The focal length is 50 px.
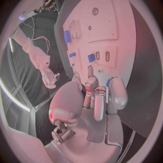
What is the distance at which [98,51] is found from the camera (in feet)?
0.47

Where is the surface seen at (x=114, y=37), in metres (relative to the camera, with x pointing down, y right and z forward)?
(-0.092, 0.084, 0.081)

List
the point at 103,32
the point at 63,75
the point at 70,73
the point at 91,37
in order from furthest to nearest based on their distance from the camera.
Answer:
the point at 63,75, the point at 70,73, the point at 91,37, the point at 103,32

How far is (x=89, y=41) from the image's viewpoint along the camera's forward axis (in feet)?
0.49

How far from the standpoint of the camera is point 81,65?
0.27 metres

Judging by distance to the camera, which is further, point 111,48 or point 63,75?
point 63,75

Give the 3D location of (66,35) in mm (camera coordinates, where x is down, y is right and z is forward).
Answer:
(-223, -96, 218)

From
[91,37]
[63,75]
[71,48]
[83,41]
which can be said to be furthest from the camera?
[63,75]

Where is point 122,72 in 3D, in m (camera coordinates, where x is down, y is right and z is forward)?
(-0.023, 0.123, 0.109)

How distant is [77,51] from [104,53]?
0.15 meters

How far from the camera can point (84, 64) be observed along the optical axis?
0.25m

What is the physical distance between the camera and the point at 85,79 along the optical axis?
0.31m

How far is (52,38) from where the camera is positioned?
0.73 m

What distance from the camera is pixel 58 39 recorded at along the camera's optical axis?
432 mm

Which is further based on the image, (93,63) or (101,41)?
(93,63)

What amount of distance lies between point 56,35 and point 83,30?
53.6 centimetres

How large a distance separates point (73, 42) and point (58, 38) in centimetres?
38.4

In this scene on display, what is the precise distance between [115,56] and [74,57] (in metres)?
0.24

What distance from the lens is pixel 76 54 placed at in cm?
24.5

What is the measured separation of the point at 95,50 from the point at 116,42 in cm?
7.8

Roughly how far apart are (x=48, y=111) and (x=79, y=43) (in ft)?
3.81

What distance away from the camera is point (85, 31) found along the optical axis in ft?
0.47
